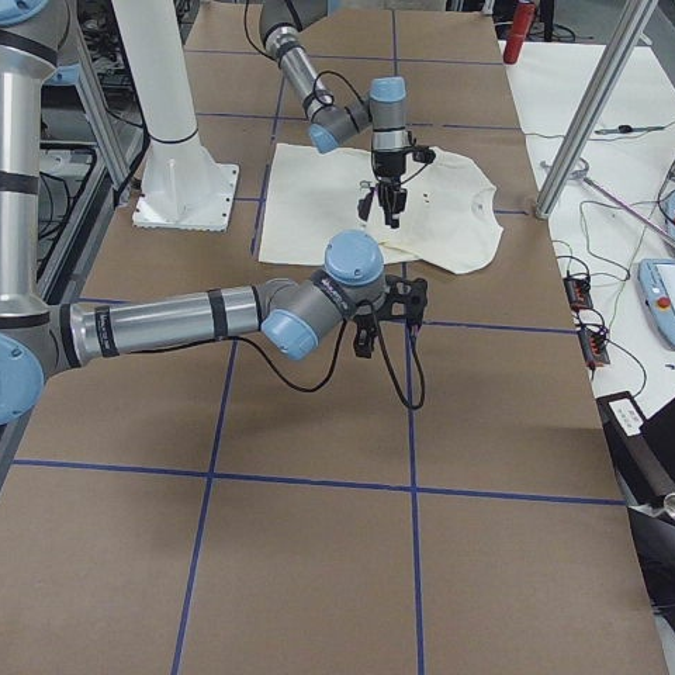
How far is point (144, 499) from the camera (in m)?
0.996
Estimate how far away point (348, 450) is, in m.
1.053
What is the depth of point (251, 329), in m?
0.811
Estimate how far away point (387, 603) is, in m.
0.894
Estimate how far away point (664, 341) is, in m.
1.320
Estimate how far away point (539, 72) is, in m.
2.082
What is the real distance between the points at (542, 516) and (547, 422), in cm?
20.3
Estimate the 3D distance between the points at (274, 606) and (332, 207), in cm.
100.9
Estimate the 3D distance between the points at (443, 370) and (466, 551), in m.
0.382
